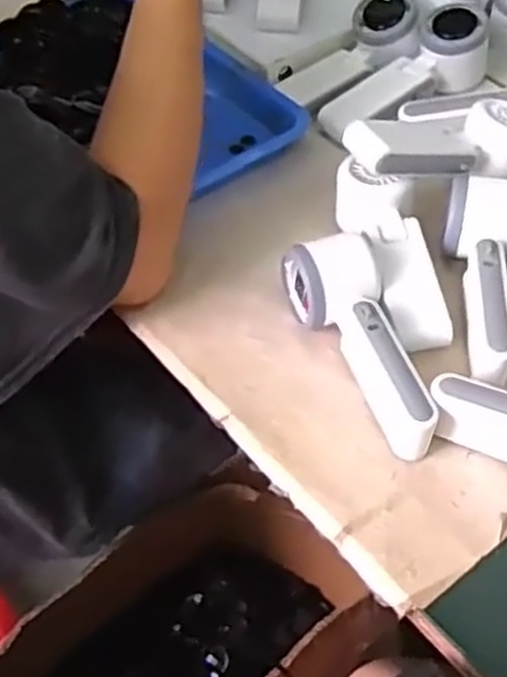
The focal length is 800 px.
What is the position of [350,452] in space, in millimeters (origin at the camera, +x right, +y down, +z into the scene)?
(61, 72, 494)

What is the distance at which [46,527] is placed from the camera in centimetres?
69.1

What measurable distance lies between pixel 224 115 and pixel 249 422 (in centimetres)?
36.8

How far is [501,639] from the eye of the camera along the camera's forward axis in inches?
16.27

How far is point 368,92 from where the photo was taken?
0.713 metres

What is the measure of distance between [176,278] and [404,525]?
24.9 centimetres

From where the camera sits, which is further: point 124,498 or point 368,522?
point 124,498

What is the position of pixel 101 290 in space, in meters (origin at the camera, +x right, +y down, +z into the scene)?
(-0.099, -0.031, 0.527)

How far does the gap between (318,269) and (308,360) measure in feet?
0.204

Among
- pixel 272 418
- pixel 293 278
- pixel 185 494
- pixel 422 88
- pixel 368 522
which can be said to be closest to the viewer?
pixel 368 522

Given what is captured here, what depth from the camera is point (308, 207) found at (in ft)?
2.234

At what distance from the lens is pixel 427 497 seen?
18.49 inches

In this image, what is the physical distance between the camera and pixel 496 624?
0.419m

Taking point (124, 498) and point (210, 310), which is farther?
point (124, 498)

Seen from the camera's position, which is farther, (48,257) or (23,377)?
(23,377)

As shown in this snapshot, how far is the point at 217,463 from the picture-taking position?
0.826 metres

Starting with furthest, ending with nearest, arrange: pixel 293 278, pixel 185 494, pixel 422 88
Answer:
1. pixel 185 494
2. pixel 422 88
3. pixel 293 278

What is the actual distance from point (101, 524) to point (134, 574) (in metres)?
0.356

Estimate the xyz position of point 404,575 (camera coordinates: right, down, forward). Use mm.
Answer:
(85, 134, 438)

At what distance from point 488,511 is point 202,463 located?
0.403 m

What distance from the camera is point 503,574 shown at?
1.434 feet

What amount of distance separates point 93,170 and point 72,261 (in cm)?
5.8

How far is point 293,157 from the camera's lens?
0.698 meters
